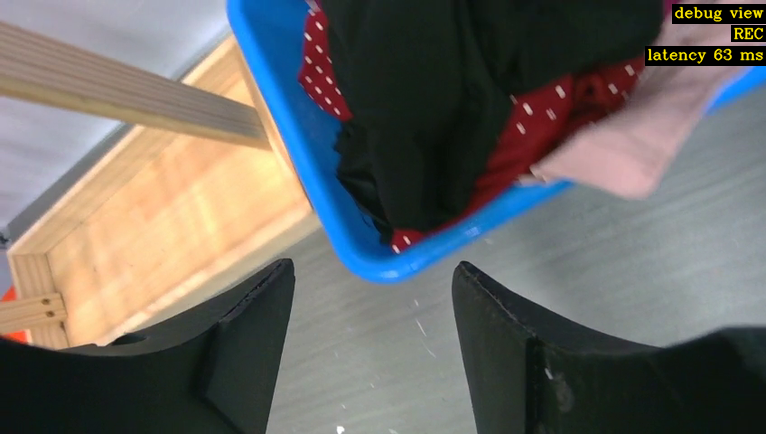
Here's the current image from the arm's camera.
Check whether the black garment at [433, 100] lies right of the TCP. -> Yes
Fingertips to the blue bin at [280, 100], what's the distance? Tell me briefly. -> Distance from the claw tips to the blue bin at [280, 100] is estimated at 21.6 centimeters.
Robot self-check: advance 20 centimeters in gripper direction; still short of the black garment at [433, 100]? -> No
